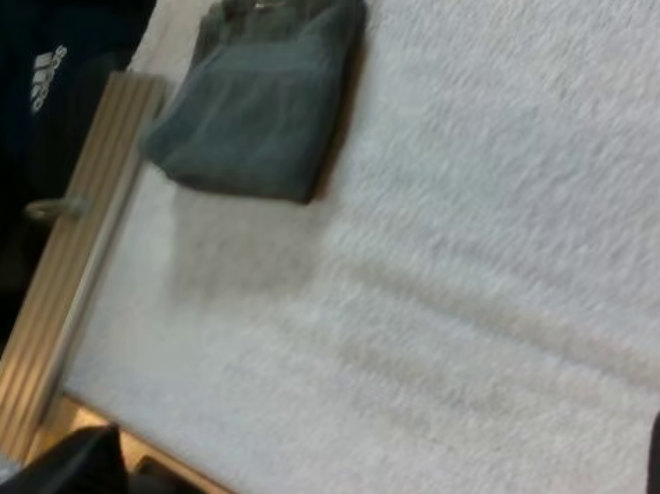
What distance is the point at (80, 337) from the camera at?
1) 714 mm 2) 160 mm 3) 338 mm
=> 1
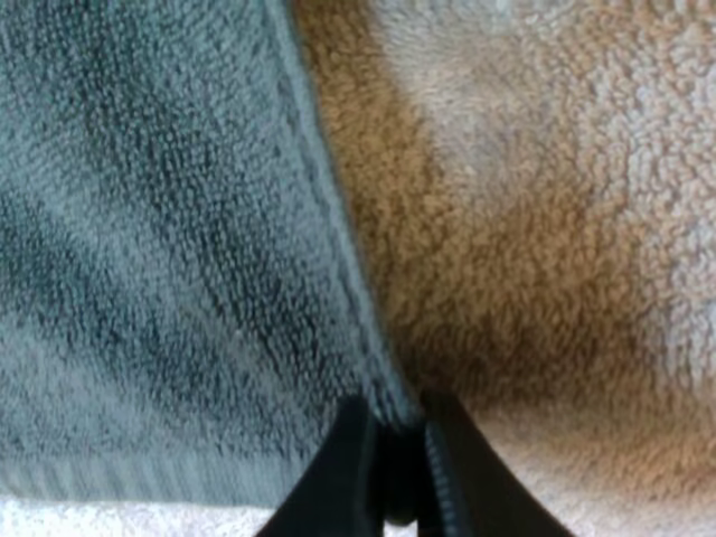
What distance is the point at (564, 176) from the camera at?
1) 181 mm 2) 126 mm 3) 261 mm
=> 2
